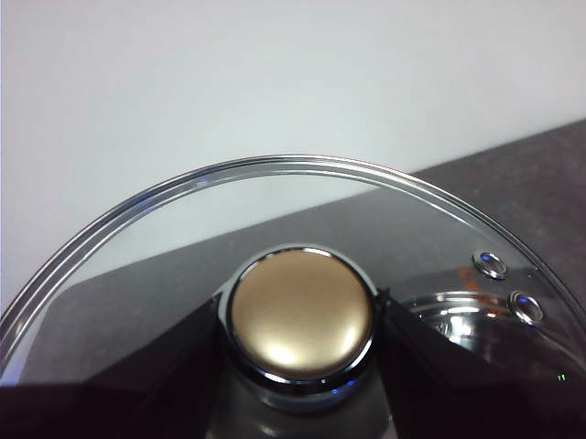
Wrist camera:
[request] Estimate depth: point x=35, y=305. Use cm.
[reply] Along the camera's viewing axis, point x=35, y=305 is 16.6 centimetres out.
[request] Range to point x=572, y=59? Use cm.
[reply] The camera sees point x=572, y=59 at a depth of 80.4 centimetres.
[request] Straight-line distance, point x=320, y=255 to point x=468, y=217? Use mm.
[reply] A string stretched from point x=320, y=255 to point x=468, y=217 would measure 116 millimetres.
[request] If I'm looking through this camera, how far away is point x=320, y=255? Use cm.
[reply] The distance from the camera to point x=320, y=255 is 11.3 centimetres.
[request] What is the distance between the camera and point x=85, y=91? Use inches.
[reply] Point x=85, y=91 lies at roughly 24.6 inches from the camera.
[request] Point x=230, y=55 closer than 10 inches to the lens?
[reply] no
